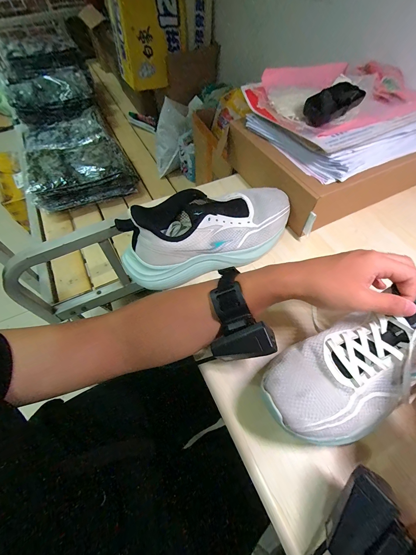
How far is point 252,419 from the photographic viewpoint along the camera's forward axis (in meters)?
0.276

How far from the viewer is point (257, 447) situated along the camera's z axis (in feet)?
0.870

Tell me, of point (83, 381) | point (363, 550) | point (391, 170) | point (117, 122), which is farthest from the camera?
point (117, 122)

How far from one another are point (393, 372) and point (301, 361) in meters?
0.093

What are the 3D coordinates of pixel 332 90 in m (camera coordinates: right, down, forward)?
(0.205, -0.307, 0.393)

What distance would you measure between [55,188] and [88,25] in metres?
1.135

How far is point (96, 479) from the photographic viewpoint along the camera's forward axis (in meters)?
0.425

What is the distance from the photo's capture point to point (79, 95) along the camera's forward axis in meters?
1.130

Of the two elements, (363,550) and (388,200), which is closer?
(363,550)

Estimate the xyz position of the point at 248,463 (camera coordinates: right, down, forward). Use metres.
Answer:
(0.045, 0.203, 0.261)

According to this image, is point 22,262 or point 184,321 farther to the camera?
point 22,262

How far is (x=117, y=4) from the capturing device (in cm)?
72.5

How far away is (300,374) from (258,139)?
0.412 metres

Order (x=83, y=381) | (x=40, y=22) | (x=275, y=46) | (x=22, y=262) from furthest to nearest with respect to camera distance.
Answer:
1. (x=40, y=22)
2. (x=275, y=46)
3. (x=22, y=262)
4. (x=83, y=381)

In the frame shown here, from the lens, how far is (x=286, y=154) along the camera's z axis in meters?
0.411

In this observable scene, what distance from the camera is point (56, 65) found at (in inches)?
46.13

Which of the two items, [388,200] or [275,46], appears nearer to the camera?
[388,200]

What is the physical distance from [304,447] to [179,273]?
0.256 meters

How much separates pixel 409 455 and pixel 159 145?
3.757 ft

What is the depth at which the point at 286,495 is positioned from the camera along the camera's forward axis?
0.243 m

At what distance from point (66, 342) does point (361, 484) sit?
1.002 ft

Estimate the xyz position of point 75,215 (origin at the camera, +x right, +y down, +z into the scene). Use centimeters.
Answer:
(-50.2, -23.7, 90.5)

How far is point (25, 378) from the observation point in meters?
0.224
